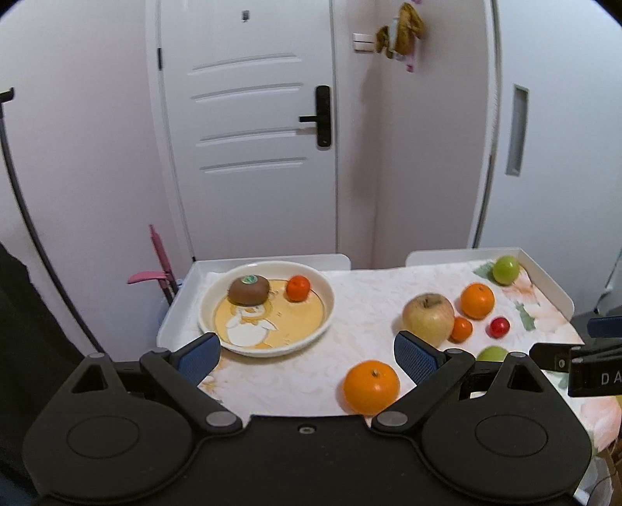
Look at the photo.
Q: Working up from the photo's lower edge, would the white door seen at (248, 127) be met later than the brown kiwi seen at (248, 291)?
A: yes
Q: If you pan a magnifier downward starting at the photo's top edge, which of the brown kiwi seen at (248, 291) or the white door seen at (248, 127) does it pass over first?
A: the white door
Q: Would denying that the small tangerine seen at (297, 289) is to the right of the yellow apple seen at (427, 319) be a mistake?
A: no
Q: If this photo were printed on thin paper and held up to a light, would the yellow apple seen at (427, 319) look to the right or left of the white door seen at (248, 127) when seen from the back?
A: left
